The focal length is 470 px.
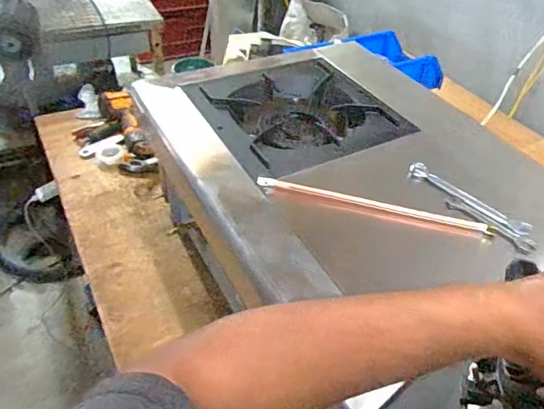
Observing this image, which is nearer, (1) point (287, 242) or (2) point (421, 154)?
(1) point (287, 242)

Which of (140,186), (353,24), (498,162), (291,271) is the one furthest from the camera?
(353,24)

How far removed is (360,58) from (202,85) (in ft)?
1.194

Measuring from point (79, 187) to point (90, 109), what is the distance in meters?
0.334

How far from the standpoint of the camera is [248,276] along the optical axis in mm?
551

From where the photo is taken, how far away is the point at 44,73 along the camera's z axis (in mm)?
2180

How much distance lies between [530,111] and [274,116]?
36.38 inches

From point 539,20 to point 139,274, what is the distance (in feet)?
4.189

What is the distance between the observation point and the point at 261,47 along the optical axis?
1.847 m

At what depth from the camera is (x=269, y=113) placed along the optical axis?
0.793m

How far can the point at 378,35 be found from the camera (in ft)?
4.659

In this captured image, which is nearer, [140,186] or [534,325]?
[534,325]

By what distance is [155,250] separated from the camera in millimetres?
946

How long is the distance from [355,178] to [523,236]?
229 mm

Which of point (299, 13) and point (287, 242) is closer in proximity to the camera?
point (287, 242)

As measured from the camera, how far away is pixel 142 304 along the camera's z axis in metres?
0.882

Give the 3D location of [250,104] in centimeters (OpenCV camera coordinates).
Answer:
(-3.5, -17.4, 80.2)

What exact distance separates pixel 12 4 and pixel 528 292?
184.8 centimetres

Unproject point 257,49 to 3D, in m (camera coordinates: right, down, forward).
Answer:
(-0.055, -0.623, 1.840)

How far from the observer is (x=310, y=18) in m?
2.115

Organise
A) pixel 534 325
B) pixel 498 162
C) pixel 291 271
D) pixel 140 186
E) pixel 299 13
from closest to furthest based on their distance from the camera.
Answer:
pixel 534 325 → pixel 291 271 → pixel 498 162 → pixel 140 186 → pixel 299 13

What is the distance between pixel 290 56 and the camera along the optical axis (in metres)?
0.952

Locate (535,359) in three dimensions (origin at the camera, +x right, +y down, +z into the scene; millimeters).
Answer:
(153, 89, 264)
